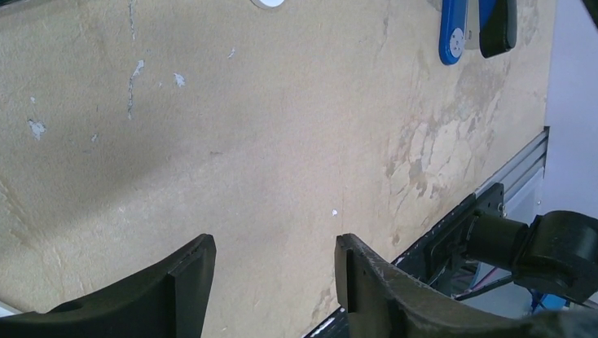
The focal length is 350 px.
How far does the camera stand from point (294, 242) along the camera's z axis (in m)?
0.272

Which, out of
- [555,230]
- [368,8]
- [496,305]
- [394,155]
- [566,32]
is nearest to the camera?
[368,8]

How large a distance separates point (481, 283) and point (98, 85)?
0.534 metres

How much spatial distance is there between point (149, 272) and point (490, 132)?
1.616 feet

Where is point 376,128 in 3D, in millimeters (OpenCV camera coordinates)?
(69, -36, 314)

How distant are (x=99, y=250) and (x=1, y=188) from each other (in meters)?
0.052

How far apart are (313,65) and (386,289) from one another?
0.648 feet

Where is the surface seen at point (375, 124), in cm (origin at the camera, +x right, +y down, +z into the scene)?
(6.7, -3.9, 31.2)

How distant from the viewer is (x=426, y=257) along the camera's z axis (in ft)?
1.335

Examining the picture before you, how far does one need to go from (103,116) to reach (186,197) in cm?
6.3

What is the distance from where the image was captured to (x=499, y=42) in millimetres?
321

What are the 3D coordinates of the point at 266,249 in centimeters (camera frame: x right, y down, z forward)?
(-2.4, 5.9, 25.4)

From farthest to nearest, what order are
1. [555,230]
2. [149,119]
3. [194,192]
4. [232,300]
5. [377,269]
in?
[555,230], [232,300], [194,192], [149,119], [377,269]

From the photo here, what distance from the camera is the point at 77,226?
17.2 cm

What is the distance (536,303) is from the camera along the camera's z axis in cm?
74.1

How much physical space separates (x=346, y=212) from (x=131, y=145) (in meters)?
0.187

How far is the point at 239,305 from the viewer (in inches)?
9.74

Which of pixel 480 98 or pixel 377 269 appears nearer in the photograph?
pixel 377 269

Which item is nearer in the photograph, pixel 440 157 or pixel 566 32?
pixel 440 157

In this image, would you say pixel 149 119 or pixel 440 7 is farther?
pixel 440 7

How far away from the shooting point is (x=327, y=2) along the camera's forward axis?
0.829 feet

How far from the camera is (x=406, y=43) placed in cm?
32.1

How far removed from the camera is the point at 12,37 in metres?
0.146
